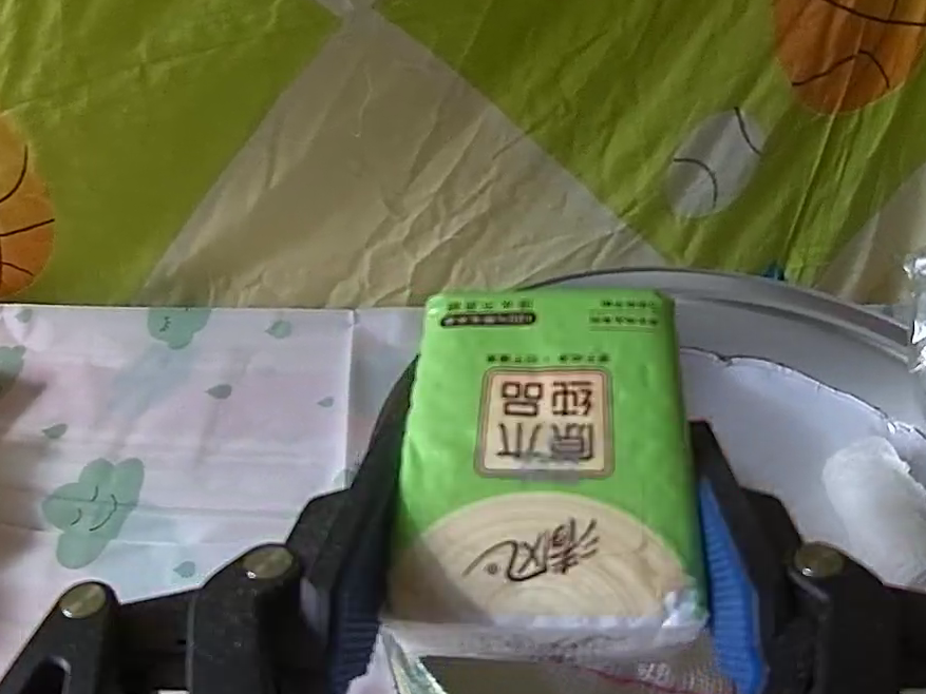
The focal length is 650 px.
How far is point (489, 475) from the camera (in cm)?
9.8
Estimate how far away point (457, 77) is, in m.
0.325
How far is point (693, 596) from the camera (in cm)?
8.5
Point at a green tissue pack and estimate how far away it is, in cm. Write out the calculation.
Position in the image: (547, 488)
Endpoints: (399, 473), (692, 473)
Span in pixels = 692 − 399 = 293 px
Real span ≈ 4.7 cm
Distance from the camera = focal length × real span / span in pixels = 650 × 4.7 / 293 = 10.4 cm
